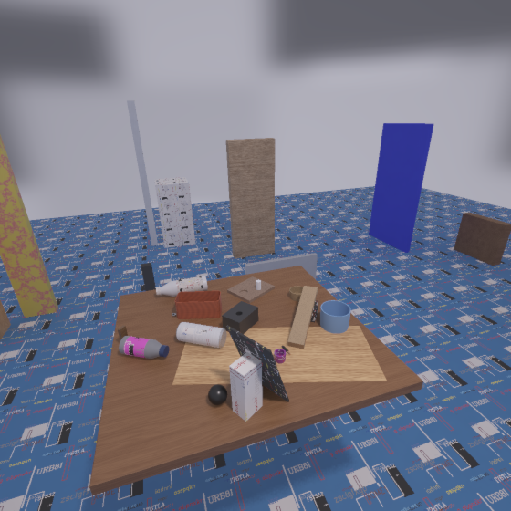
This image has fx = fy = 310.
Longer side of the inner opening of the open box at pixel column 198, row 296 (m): 0.14m
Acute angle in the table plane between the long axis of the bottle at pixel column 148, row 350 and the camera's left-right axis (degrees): 14 deg
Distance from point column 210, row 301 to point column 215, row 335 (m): 0.15m
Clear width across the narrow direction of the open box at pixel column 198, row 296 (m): 0.06m
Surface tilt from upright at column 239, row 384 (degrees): 0 deg
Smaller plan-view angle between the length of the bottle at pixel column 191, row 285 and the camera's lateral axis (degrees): 18 deg
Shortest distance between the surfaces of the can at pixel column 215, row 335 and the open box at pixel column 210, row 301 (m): 0.07m
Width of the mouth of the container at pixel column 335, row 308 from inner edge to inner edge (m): 0.08m
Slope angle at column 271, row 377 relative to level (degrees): 71 deg
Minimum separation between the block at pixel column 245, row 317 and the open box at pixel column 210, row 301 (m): 0.05m
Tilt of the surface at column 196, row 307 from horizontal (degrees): 90 deg
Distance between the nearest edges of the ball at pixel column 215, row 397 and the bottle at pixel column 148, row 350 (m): 0.18m
